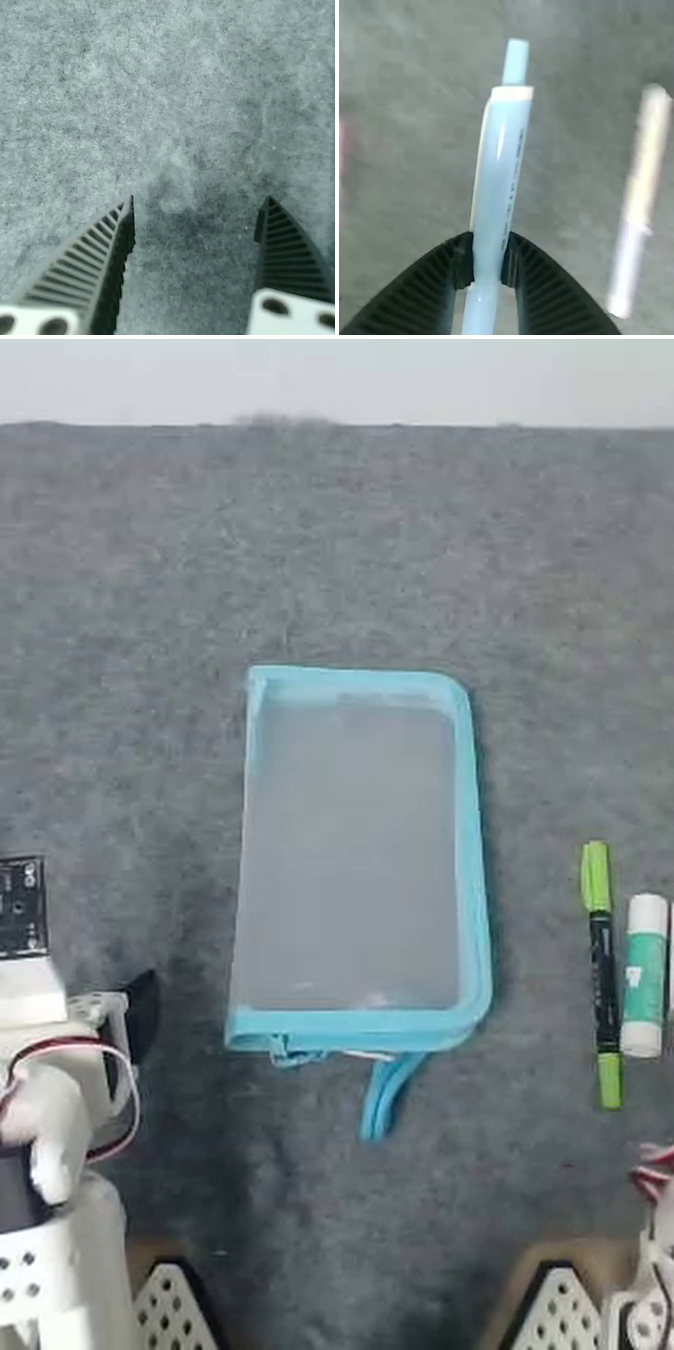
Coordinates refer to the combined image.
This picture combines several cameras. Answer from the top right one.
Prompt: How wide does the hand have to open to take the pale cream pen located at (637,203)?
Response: I'd put it at 2 cm.

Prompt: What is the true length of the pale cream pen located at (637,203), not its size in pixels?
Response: My estimate is 15 cm.

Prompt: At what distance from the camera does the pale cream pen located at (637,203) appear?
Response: Close to 21 cm.

